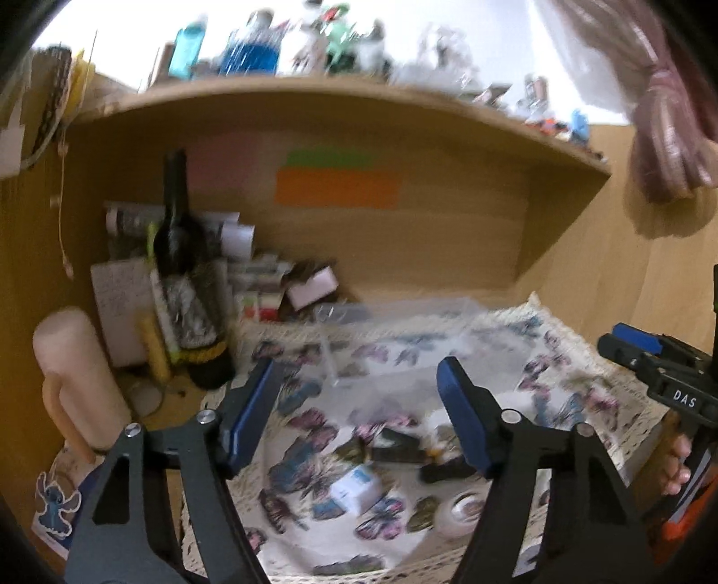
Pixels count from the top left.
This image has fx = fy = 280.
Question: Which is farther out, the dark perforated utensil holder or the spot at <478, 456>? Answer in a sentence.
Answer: This photo doesn't show any dark perforated utensil holder.

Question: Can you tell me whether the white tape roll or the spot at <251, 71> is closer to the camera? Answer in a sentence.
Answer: Comparing the white tape roll and the spot at <251, 71>, the smaller distance from the camera belongs to the white tape roll.

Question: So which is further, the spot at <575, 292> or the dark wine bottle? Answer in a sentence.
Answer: Of the spot at <575, 292> and the dark wine bottle, the one farther from the camera is the spot at <575, 292>.

